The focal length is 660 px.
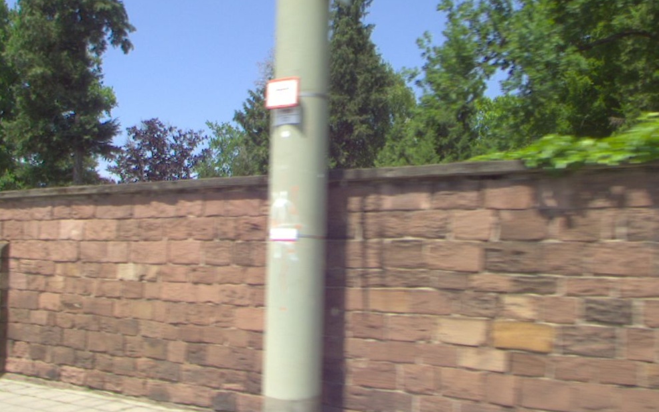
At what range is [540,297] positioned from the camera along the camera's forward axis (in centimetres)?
428

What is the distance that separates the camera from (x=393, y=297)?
15.6 feet

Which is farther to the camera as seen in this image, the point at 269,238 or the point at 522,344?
the point at 269,238

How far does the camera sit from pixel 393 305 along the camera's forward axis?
4730mm

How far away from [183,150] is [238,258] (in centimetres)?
5591

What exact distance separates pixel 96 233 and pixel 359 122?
888 inches

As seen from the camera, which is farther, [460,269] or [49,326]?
[49,326]

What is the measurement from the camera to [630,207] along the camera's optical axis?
4069 mm

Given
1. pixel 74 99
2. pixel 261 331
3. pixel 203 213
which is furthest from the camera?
pixel 74 99

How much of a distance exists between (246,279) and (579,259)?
2561 mm

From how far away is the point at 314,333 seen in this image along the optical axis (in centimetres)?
456

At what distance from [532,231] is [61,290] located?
4.65 metres

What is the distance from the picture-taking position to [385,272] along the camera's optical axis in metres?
4.81

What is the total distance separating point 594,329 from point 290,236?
2034 millimetres

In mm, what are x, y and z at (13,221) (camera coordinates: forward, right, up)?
(6991, -3465, -157)

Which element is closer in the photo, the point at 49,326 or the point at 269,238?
the point at 269,238

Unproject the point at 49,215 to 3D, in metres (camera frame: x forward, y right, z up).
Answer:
(6.68, -2.92, -0.09)

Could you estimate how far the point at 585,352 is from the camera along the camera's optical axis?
408 cm

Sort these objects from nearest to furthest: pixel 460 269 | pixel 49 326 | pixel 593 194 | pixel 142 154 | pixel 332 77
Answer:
1. pixel 593 194
2. pixel 460 269
3. pixel 332 77
4. pixel 49 326
5. pixel 142 154

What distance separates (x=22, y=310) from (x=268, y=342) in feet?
11.1

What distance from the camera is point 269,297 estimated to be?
17.3 feet

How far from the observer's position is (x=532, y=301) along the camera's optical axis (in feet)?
14.0

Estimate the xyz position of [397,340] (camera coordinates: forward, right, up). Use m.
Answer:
(4.71, 0.48, -0.93)
